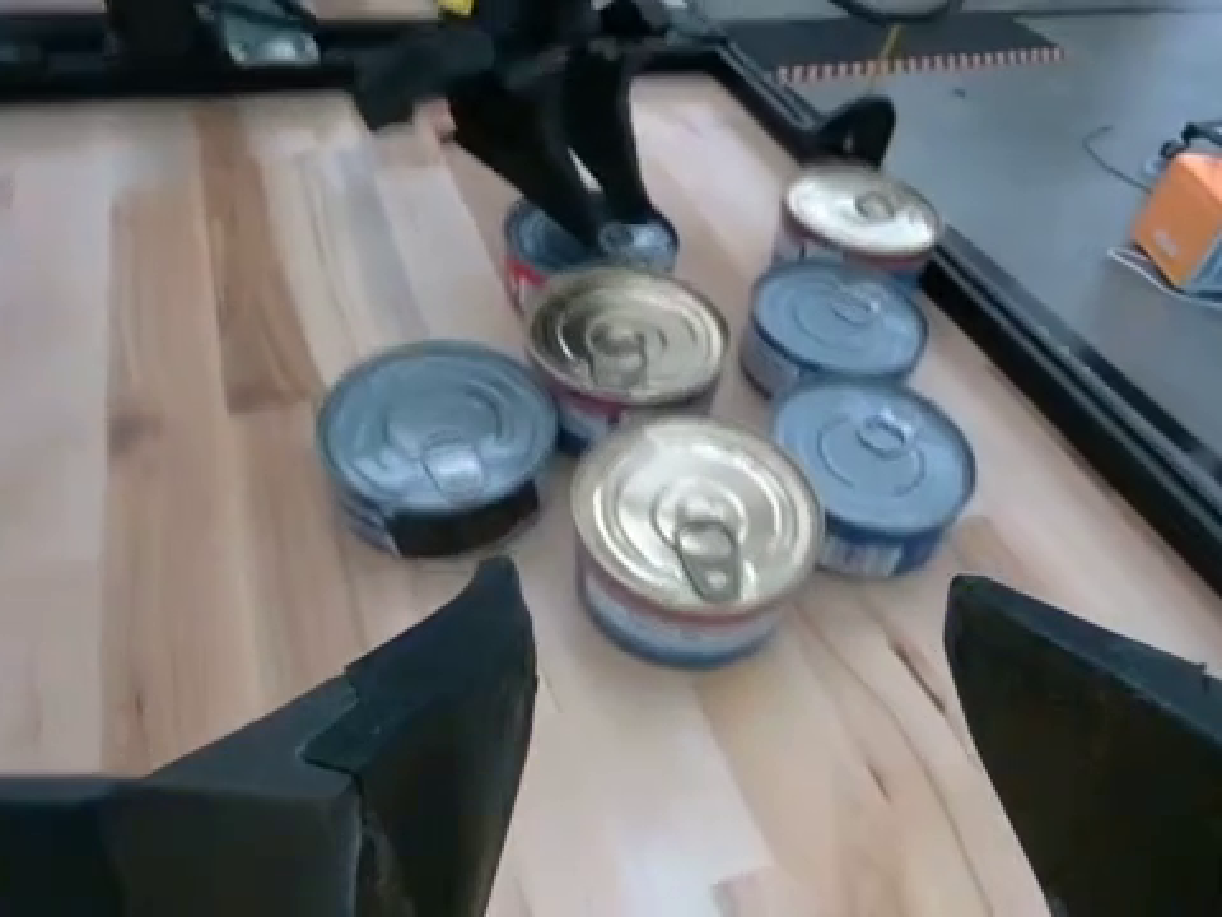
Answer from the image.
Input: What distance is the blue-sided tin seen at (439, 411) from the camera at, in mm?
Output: 311
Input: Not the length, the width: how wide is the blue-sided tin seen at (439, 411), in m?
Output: 0.081
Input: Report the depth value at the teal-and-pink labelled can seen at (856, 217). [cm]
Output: 43.3
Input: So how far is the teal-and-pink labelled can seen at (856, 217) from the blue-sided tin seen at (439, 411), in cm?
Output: 24.7
